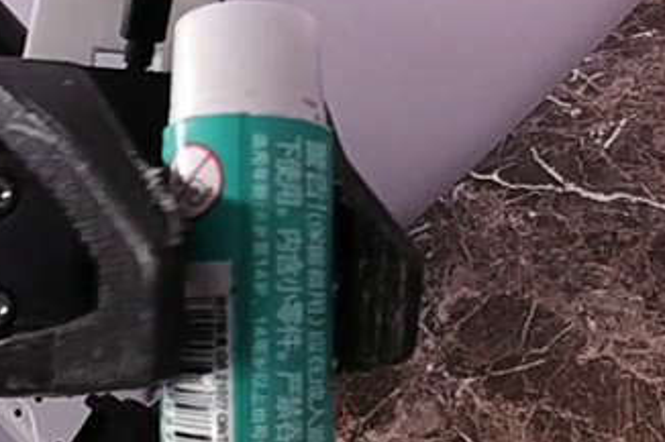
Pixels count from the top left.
What's the z-distance of the white cap at (x=245, y=53) from the camera?

0.089 m

What's the distance to the glue stick at (x=249, y=141) from the camera position?

0.086 m

need width of the white cap at (x=245, y=53)

0.019 m

